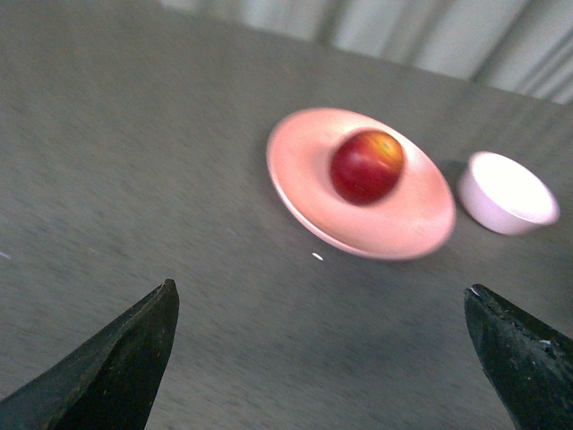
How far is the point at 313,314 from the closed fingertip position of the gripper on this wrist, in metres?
0.218

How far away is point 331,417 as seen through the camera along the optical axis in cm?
26.4

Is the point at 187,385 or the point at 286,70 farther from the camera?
the point at 286,70

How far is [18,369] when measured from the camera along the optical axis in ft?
0.754

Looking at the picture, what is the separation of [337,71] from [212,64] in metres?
0.214

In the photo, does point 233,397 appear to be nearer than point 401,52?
Yes

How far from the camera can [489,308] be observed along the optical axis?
3.53 inches

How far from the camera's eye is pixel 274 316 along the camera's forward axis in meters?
0.300

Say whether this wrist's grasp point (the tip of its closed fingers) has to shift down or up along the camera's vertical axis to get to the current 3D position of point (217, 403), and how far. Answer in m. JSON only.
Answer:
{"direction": "down", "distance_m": 0.107}

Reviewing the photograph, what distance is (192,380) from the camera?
254 mm

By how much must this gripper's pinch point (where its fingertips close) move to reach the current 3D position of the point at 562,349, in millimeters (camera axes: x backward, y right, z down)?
(30, 47, 5)

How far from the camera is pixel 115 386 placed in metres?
0.072

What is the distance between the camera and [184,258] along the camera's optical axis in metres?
0.310

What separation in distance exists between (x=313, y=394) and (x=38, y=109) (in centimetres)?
38.9

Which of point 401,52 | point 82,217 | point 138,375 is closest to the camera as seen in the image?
point 138,375

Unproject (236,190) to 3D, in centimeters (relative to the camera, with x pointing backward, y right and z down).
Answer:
(-37.2, -5.1, -3.1)

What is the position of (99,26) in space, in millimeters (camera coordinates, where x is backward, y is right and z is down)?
(-501, -263, -274)

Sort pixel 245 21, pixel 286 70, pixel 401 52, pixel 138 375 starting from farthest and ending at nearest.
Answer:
pixel 401 52 > pixel 245 21 > pixel 286 70 > pixel 138 375

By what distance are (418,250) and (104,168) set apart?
32.1 centimetres

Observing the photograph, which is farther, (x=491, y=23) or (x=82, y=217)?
(x=491, y=23)

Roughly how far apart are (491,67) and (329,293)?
0.677m

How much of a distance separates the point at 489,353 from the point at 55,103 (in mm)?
452

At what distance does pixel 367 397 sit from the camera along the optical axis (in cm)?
28.0

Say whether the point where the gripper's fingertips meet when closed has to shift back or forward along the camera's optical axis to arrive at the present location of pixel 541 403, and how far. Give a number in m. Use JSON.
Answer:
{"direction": "back", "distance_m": 0.027}

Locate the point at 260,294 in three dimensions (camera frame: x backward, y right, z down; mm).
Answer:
(-309, -22, 64)

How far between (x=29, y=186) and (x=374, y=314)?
1.079 ft

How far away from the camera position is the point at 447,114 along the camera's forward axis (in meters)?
0.607
